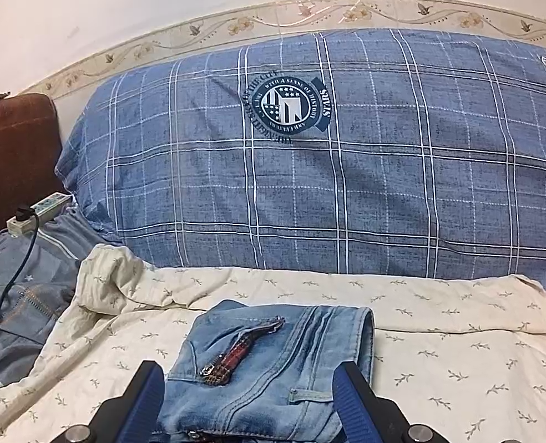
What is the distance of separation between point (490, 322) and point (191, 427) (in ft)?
1.278

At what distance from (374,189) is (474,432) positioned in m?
0.387

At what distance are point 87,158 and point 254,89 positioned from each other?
1.314 ft

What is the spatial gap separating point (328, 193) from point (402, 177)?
0.127 meters

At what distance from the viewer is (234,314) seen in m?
0.397

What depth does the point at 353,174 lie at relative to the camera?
1.789ft

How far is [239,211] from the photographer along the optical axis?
598 mm

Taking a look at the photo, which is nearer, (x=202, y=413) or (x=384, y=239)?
(x=202, y=413)

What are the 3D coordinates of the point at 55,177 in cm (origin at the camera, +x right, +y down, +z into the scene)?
(-73.4, -17.9, 98.8)

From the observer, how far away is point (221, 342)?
34.1cm

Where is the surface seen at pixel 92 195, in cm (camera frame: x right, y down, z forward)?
(-38.7, -6.8, 66.4)

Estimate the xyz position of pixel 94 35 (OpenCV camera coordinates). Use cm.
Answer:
(-54.7, -62.6, 86.7)

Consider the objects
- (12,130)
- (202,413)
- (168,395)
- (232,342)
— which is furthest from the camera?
(12,130)

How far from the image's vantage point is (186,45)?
0.837m

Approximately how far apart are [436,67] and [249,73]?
0.343 meters

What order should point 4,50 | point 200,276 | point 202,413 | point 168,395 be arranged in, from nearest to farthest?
point 202,413 < point 168,395 < point 200,276 < point 4,50

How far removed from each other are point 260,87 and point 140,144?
269mm

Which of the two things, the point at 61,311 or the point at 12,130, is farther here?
the point at 12,130

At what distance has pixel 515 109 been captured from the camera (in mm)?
474

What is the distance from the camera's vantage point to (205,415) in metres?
0.242

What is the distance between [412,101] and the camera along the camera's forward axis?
52.1 cm

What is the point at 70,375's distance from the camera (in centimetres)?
38.2

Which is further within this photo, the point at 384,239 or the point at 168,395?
the point at 384,239
